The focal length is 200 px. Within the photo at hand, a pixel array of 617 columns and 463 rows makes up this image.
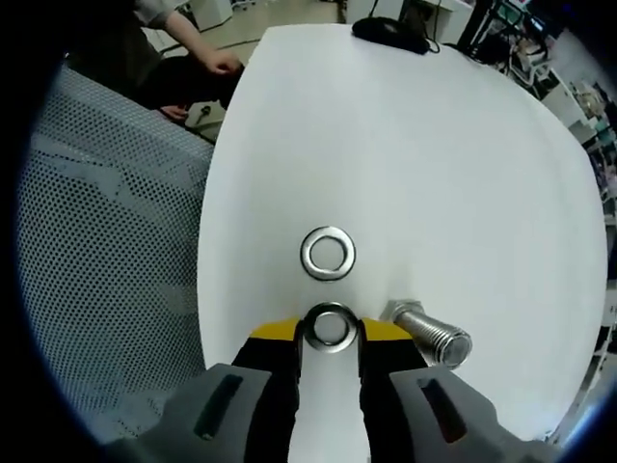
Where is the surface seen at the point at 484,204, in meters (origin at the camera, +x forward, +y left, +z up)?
(0.141, -0.149, 0.025)

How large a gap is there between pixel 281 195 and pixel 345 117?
8.9 centimetres

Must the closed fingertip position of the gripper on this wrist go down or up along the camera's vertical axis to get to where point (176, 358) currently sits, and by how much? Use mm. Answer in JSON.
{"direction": "down", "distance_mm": 62}

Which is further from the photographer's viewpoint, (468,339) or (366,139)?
(366,139)

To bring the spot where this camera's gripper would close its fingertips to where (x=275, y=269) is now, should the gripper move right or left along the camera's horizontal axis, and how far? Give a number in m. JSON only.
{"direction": "left", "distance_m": 0.042}

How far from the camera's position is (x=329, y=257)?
0.441 ft

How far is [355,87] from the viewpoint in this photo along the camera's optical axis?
164 mm

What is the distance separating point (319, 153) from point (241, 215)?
0.245 feet

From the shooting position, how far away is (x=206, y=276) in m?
0.13

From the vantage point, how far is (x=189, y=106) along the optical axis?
577 mm

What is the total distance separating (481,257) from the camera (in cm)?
13.3

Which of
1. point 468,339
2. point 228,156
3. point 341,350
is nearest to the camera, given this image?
point 468,339

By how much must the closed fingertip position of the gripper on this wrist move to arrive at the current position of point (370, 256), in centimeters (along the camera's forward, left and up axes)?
(0.7, -2.2, 3.9)

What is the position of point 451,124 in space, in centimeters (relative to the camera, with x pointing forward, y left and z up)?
(15.6, -13.3, 11.0)

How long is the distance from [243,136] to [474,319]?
253mm

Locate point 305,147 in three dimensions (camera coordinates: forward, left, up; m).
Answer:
(0.150, 0.013, 0.066)

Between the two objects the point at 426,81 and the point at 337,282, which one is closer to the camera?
the point at 337,282

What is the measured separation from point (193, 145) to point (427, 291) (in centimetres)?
22.3

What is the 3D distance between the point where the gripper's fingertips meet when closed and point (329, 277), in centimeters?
2.6

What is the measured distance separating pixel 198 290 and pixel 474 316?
0.734 feet

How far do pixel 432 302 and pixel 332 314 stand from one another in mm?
75

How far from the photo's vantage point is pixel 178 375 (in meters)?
0.12

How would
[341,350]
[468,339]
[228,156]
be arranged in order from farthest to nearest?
[228,156] > [341,350] > [468,339]

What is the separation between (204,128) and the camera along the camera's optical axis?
1097mm

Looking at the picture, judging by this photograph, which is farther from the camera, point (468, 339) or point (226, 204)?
point (226, 204)

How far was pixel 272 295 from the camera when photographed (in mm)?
130

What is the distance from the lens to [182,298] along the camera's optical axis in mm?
143
